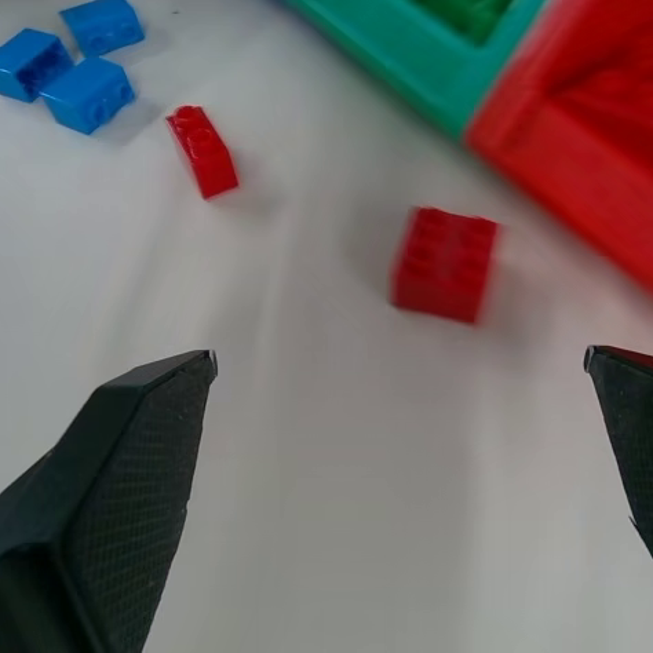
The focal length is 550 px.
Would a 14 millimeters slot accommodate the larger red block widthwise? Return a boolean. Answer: False
